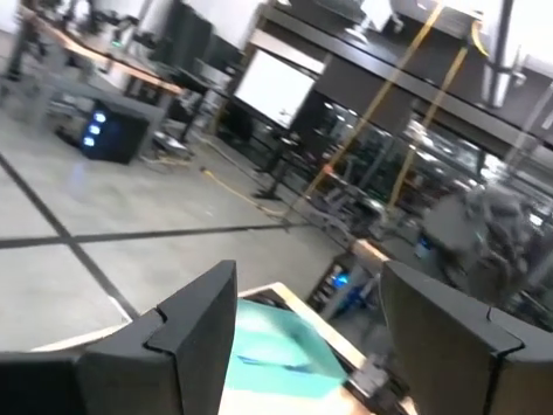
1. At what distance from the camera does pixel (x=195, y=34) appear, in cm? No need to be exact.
Approximately 362 cm.
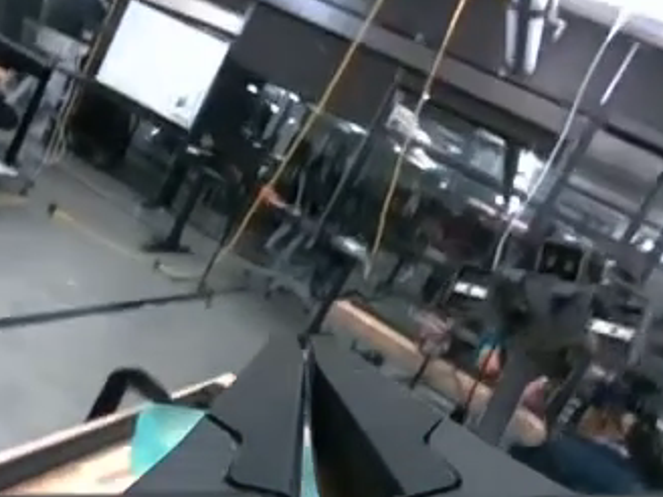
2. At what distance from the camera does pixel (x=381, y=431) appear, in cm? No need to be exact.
Approximately 7 cm.
